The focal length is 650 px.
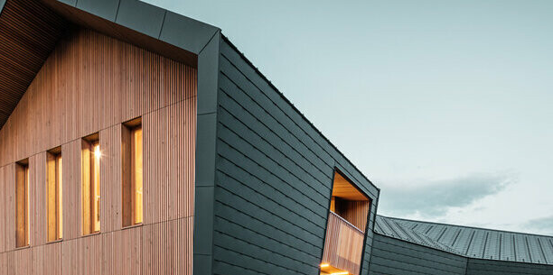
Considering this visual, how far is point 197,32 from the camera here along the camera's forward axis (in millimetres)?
8179

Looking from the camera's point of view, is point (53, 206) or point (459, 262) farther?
point (459, 262)

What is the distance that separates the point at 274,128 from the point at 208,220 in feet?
7.33

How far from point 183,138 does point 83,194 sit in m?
2.87

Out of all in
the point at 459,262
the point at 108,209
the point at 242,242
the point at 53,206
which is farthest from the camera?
the point at 459,262

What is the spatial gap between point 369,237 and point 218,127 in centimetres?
851

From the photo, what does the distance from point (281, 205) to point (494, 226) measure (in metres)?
60.0

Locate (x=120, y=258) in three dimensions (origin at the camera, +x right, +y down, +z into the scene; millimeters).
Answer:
(-2301, 1786, 9687)

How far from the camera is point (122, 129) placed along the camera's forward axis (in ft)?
33.2

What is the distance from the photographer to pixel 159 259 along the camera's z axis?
29.4 ft

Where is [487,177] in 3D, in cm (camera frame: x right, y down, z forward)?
(1806, 340, 5572)

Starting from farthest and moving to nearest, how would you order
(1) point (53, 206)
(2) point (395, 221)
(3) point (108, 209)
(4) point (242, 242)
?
(2) point (395, 221)
(1) point (53, 206)
(3) point (108, 209)
(4) point (242, 242)

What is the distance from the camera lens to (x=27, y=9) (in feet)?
36.8

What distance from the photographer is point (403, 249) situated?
54.6 feet

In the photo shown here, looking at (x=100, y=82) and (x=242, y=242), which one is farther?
(x=100, y=82)

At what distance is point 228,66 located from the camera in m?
8.11

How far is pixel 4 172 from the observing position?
1324 cm

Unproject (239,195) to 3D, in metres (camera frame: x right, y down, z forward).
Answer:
(-0.48, 0.74, 8.42)

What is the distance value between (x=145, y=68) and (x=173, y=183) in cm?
191

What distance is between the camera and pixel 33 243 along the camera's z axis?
474 inches

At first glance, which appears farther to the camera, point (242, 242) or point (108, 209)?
point (108, 209)

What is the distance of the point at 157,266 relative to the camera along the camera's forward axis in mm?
8969

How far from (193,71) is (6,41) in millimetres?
4728
